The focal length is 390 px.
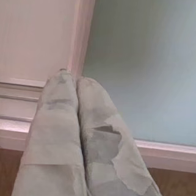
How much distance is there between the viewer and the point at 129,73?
1.651 feet

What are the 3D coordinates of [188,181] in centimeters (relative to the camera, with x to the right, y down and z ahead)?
(17.0, 16.1, 78.1)

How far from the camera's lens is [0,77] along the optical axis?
2.322ft

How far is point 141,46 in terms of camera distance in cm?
45.4

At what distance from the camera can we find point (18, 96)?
0.70 m

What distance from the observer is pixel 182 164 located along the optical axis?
0.76m

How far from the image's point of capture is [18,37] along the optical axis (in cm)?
74.8

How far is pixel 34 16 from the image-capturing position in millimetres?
772

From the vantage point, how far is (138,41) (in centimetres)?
44.4

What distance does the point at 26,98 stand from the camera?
69.6 cm
